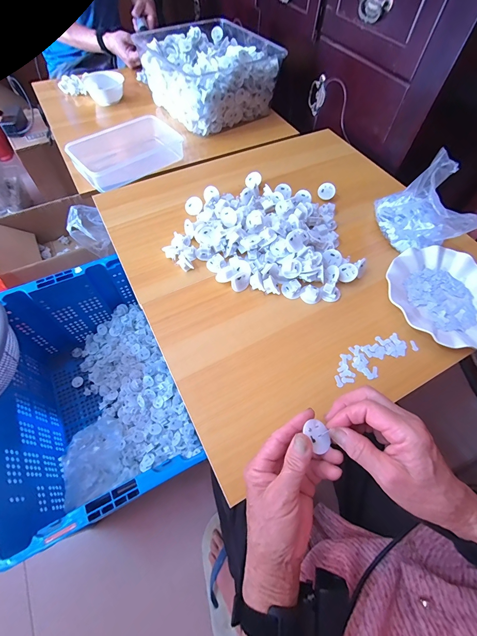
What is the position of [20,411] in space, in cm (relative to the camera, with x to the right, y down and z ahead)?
(-52.5, 22.6, 69.2)

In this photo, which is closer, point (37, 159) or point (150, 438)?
point (150, 438)

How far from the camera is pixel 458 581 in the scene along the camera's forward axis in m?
0.328

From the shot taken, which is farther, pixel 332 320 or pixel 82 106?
pixel 82 106

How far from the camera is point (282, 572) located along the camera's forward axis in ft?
0.850

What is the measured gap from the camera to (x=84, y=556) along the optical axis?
0.744 m

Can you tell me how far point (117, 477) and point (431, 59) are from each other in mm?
1121

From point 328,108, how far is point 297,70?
238mm

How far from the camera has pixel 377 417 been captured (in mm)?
270

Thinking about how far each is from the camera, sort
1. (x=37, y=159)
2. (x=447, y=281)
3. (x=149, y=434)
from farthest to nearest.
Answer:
1. (x=37, y=159)
2. (x=149, y=434)
3. (x=447, y=281)

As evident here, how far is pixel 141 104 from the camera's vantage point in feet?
2.911

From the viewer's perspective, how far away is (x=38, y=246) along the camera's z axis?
3.782ft

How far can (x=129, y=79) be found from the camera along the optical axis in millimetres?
964

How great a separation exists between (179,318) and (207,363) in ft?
0.281

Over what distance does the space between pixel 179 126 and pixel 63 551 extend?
1.150 meters

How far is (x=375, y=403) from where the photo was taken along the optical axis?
28.2 centimetres

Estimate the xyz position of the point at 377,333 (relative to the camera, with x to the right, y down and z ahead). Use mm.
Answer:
(207, 23, 429)

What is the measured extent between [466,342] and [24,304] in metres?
0.951

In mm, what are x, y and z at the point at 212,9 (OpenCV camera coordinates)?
(-99, -1178, 1095)

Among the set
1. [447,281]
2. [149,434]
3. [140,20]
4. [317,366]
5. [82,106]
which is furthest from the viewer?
[140,20]

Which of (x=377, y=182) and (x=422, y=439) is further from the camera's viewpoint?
(x=377, y=182)

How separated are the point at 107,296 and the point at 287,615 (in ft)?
2.725

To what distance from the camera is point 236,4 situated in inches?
38.93
